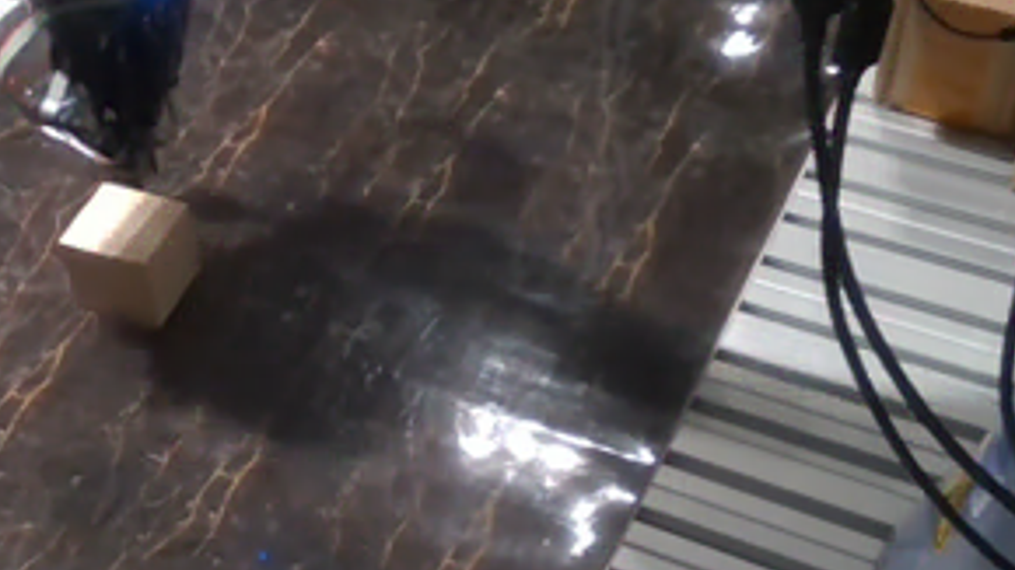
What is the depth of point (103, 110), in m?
0.894
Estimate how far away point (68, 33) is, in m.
0.832
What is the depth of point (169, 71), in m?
0.924
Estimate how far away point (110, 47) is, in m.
0.862
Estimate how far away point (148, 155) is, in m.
0.945
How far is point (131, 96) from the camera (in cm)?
88.7
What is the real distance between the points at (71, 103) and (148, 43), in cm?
5.6
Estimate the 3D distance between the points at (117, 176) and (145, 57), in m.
0.082
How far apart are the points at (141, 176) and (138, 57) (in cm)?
7.7
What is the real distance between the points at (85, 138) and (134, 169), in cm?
6.8
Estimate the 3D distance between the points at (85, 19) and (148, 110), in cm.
10.1
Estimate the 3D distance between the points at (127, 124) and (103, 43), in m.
0.058
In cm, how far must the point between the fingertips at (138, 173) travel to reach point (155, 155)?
1.8
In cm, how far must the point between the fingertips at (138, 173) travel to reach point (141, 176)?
1.9
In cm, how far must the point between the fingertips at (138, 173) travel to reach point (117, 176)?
2.0
